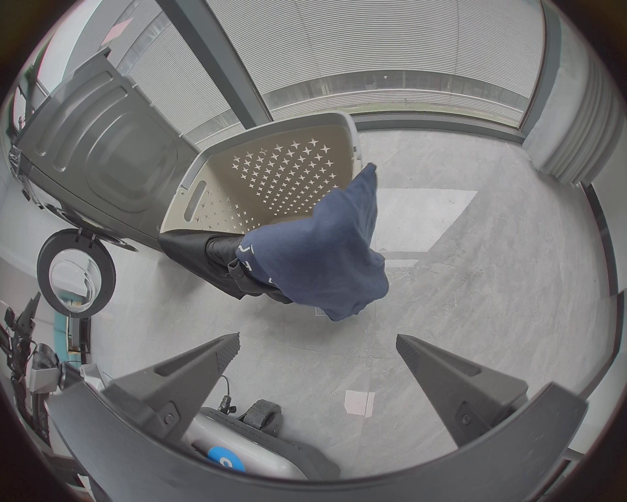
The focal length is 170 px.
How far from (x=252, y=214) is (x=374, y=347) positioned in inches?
21.34

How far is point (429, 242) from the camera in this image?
455 mm

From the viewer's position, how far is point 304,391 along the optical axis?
405 millimetres

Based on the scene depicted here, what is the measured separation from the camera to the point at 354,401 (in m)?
0.361

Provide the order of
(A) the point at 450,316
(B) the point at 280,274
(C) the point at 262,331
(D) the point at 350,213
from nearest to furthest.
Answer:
(D) the point at 350,213 < (B) the point at 280,274 < (A) the point at 450,316 < (C) the point at 262,331

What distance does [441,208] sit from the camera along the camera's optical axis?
47.8 centimetres

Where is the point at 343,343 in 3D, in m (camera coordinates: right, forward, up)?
(0.081, 0.428, -0.255)

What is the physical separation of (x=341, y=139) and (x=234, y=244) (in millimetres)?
258

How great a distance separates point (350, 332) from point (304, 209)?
40.4cm

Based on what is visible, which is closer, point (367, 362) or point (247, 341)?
point (367, 362)

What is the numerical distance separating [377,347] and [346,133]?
0.495 m

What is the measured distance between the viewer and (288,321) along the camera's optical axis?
492 mm

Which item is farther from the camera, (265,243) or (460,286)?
(460,286)

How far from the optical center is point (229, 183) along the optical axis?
1.389 feet

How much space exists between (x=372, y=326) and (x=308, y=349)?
192 mm

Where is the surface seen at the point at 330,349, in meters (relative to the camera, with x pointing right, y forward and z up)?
(0.048, 0.431, -0.275)

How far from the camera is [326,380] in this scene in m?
0.403

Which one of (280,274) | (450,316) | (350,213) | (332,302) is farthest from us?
(450,316)

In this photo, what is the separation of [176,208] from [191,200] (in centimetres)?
4.6

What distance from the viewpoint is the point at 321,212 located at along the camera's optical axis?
0.516ft

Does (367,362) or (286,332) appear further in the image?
(286,332)

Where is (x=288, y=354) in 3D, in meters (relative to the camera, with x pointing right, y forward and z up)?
(-0.076, 0.455, -0.310)

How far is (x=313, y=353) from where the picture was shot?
0.438 metres
